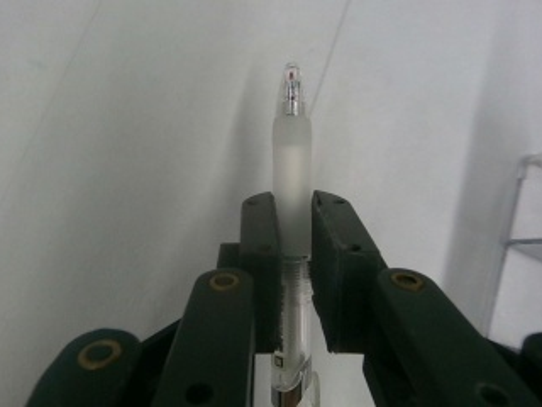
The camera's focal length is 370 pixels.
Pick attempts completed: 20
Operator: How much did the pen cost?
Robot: I can't tell its price from the photo.
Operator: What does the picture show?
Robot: A dark gripper holds a clear pen with a frosted grip over a white surface, with part of a clear object at the right edge.
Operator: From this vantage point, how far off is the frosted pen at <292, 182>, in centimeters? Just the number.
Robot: 9.0
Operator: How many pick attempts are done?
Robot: 20 pick attempts
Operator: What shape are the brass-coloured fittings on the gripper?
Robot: Round, like rings
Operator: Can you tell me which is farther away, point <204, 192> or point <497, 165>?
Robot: point <497, 165>
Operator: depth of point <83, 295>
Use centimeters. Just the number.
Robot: 12.4
